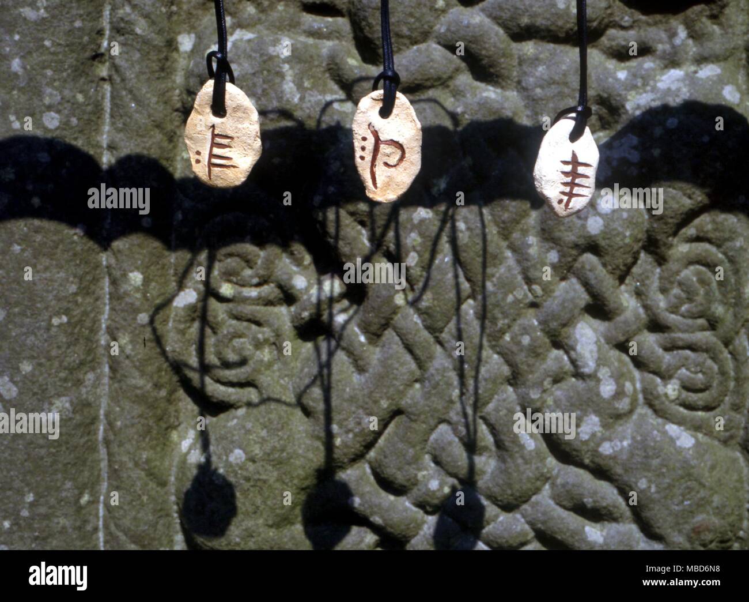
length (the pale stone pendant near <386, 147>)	38 mm
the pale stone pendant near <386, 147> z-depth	376 mm
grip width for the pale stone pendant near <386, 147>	23 mm
